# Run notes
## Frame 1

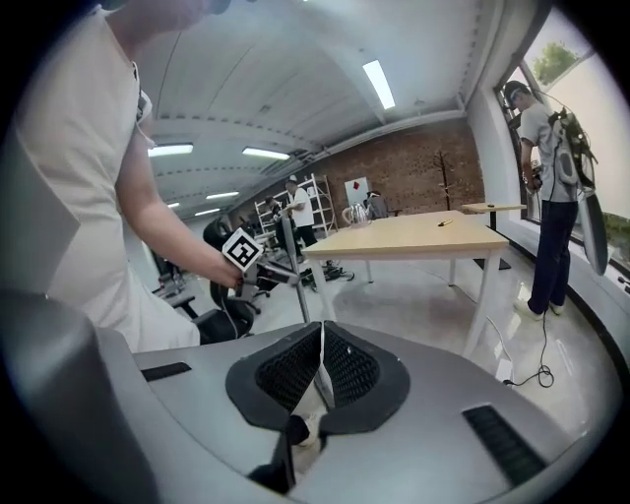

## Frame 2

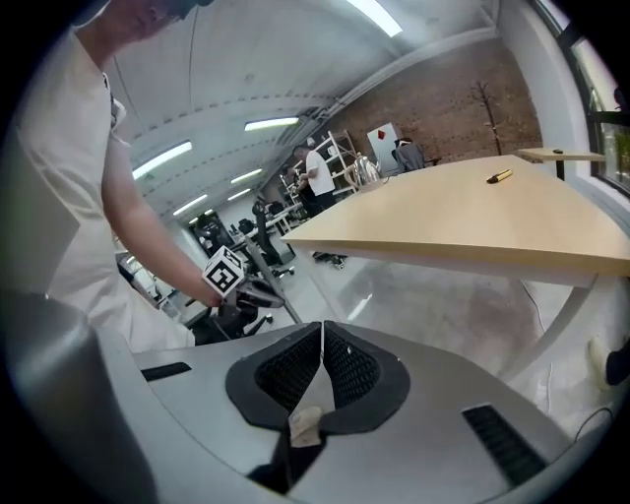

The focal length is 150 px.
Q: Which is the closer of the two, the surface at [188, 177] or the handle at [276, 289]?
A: the handle at [276, 289]
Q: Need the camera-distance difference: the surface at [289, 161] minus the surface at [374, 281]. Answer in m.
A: 2.99 metres
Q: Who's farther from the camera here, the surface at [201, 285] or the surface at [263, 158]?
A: the surface at [263, 158]
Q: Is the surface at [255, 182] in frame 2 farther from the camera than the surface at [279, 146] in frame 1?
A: yes
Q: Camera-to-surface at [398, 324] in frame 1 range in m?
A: 0.93 metres
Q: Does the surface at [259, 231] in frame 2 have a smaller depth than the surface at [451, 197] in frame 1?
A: yes
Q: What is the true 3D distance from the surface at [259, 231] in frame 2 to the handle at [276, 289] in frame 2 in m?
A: 1.40 metres
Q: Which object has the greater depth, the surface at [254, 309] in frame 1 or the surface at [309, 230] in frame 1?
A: the surface at [309, 230] in frame 1
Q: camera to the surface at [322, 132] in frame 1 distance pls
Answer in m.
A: 2.51 metres
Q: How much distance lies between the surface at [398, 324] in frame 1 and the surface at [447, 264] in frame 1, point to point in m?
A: 1.12 metres
